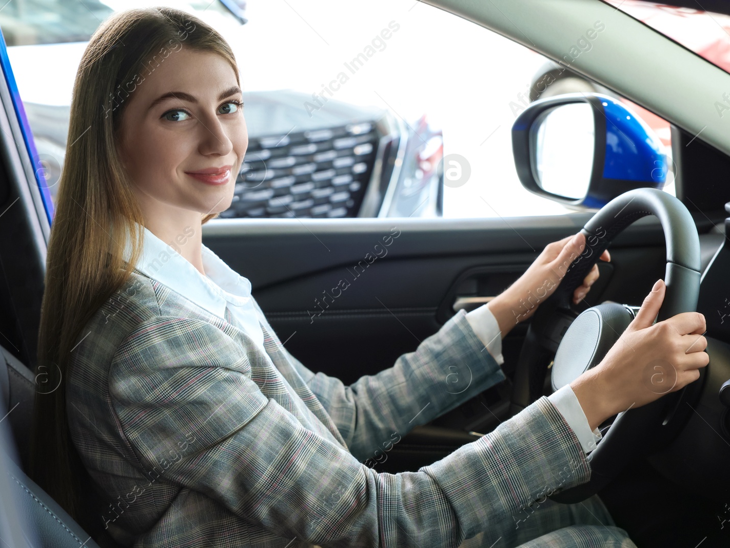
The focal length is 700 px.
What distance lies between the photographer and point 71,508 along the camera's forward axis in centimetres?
98

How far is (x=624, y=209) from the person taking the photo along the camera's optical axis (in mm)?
1121

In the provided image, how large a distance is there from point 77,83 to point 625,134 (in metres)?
1.03

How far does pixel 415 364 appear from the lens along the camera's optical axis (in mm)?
1409

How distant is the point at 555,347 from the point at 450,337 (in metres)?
0.22

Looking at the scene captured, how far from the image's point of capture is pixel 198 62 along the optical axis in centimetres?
101

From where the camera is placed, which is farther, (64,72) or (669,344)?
(64,72)

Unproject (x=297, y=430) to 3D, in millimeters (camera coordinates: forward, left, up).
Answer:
(913, 88, -203)

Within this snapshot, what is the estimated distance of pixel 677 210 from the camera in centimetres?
98

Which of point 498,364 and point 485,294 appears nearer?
point 498,364

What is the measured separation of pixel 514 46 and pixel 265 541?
92cm

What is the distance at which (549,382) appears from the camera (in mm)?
1282

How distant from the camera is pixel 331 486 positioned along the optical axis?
890 mm

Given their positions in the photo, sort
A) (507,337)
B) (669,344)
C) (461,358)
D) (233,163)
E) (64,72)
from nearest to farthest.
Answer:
1. (669,344)
2. (233,163)
3. (461,358)
4. (507,337)
5. (64,72)

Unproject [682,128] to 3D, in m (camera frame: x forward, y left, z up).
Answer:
(1.18, -0.53, 0.24)

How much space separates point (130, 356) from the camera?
0.85 metres

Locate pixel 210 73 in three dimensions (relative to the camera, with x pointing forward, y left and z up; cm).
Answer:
(102, 23, 29)

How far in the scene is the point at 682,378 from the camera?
861mm

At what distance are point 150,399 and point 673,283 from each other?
673 mm

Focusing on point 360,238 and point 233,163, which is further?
point 360,238

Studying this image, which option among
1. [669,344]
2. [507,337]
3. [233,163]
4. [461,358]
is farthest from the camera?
[507,337]

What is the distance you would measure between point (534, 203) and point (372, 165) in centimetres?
122

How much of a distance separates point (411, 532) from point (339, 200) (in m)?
2.41
